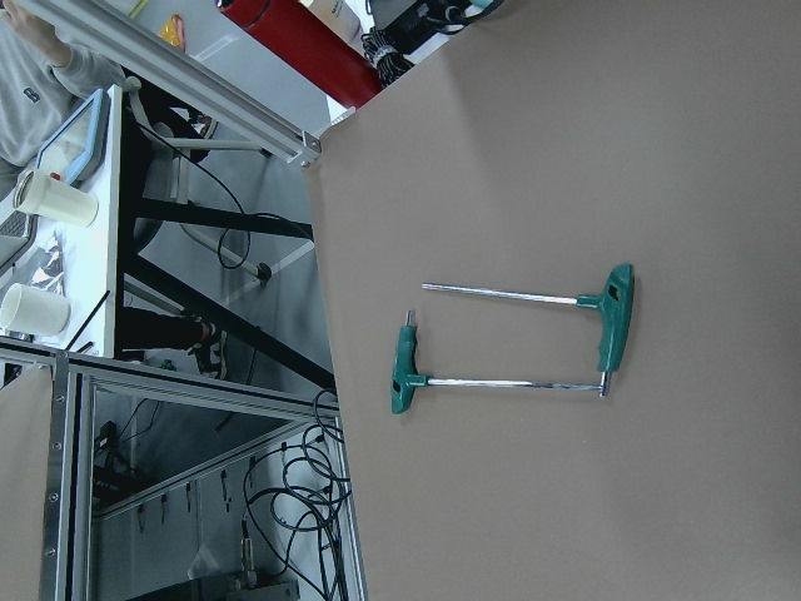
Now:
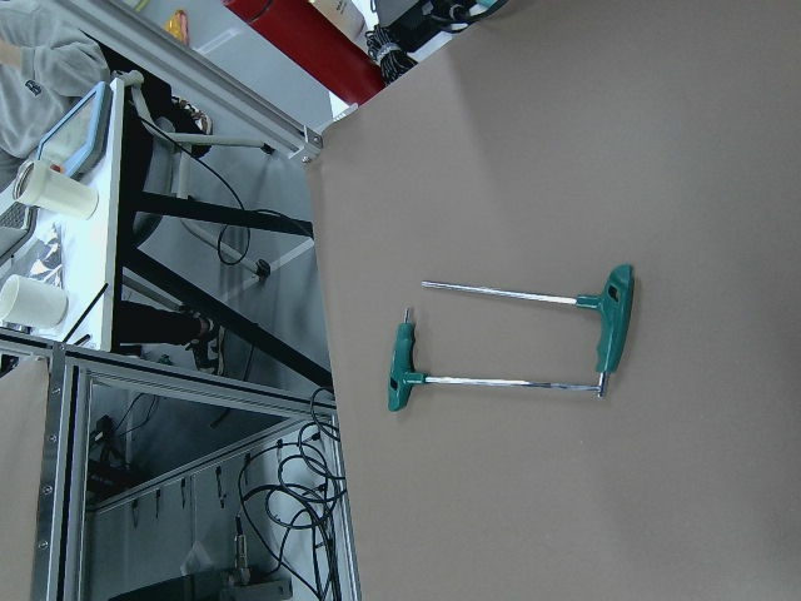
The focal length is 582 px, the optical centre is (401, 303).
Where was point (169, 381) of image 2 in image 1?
[172, 386]
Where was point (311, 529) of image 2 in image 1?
[316, 531]
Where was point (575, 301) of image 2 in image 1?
[575, 301]
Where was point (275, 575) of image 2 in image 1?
[282, 577]
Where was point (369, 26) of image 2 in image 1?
[365, 29]
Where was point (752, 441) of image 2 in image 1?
[755, 438]
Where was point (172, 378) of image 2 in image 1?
[175, 383]
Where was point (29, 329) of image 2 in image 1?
[32, 338]
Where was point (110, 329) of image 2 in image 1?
[113, 336]
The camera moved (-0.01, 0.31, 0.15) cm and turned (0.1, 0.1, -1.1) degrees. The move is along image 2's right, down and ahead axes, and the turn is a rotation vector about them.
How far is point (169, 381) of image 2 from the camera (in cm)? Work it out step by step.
In image 1: (172, 386)
Lens distortion: small
Without the rotation = (172, 386) rotated by (-0.1, -0.1, 1.1) degrees = (169, 383)
Parallax in y = 383 - 381 = 2 px, too small to triangulate
Estimated depth ≈ 114.2 cm
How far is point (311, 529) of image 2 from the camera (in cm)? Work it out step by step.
In image 1: (316, 531)
Lens distortion: small
Without the rotation = (316, 531) rotated by (-0.1, -0.1, 1.1) degrees = (311, 531)
Parallax in y = 531 - 529 = 2 px, too small to triangulate
Estimated depth ≈ 137.7 cm
